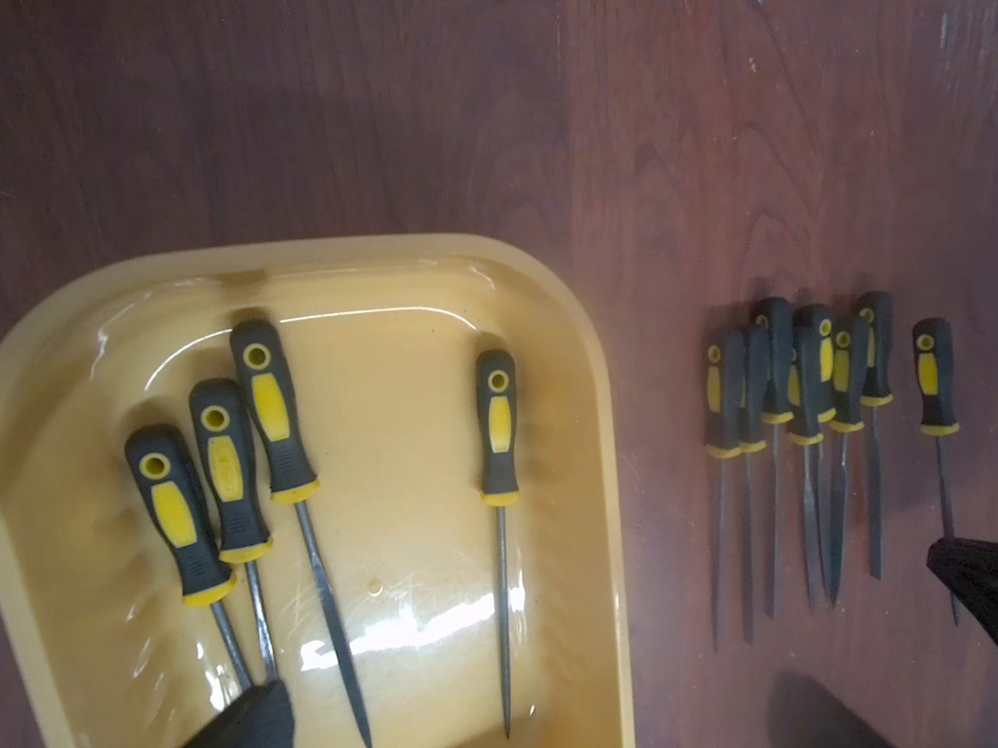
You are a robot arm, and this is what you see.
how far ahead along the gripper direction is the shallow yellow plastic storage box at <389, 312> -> Around 13.5 cm to go.
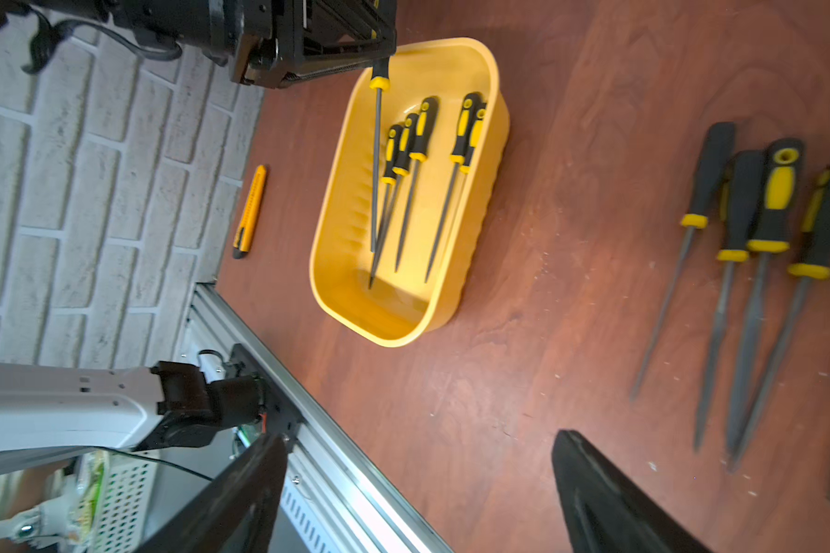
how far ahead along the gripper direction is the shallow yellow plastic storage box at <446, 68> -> Around 26.7 cm to go.
